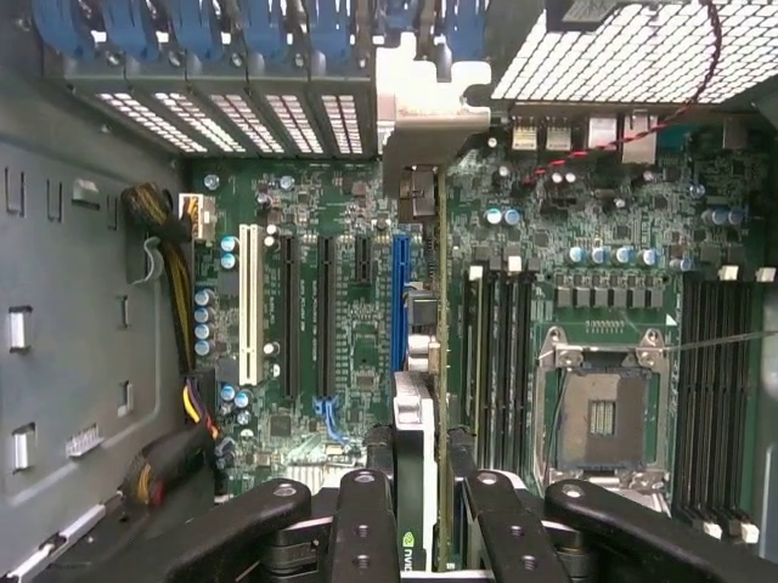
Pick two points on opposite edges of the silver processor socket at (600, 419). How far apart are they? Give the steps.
Actual size ≈ 7.8 cm
Edge pixels: (534, 417), (667, 421)
Size in the image = √((667 − 534)² + (421 − 417)²) = 133 px
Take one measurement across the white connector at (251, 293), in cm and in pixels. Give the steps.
Actual size ≈ 8.5 cm
Edge pixels: (251, 225), (251, 384)
Size in the image = 384 − 225 = 159 px
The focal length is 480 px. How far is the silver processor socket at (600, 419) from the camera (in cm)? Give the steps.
Depth = focal length × actual size ÷ size in the image = 480 × 7.8 ÷ 133 = 28.2 cm
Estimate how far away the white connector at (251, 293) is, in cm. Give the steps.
Depth = focal length × actual size ÷ size in the image = 480 × 8.5 ÷ 159 = 25.7 cm
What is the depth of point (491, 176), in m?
0.27
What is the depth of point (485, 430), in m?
0.27
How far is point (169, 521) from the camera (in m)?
0.20
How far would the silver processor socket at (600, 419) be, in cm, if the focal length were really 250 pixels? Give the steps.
Depth = focal length × actual size ÷ size in the image = 250 × 7.8 ÷ 133 = 14.7 cm
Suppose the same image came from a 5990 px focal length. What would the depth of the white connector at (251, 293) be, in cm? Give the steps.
Depth = focal length × actual size ÷ size in the image = 5990 × 8.5 ÷ 159 = 320.2 cm
